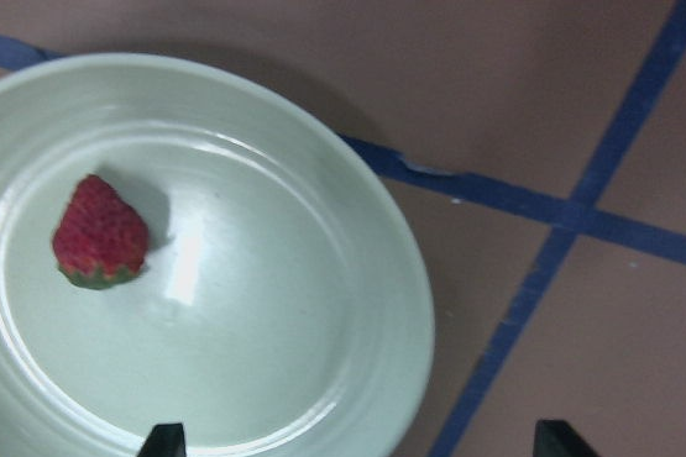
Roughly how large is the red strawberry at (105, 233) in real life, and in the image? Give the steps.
Real size ≈ 3.3 cm
Endpoints: (81, 286), (122, 199)
Apparent size = √((122 - 81)² + (286 - 199)²) = 96 px
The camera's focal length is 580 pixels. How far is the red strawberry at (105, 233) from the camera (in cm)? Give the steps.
Distance = focal length · real size / apparent size = 580 · 3.3 / 96 = 19.9 cm
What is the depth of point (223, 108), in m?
0.177
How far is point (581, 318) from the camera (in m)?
0.218
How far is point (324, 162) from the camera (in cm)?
18.0
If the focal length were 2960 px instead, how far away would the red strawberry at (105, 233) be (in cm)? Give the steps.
Distance = focal length · real size / apparent size = 2960 · 3.3 / 96 = 101.8 cm
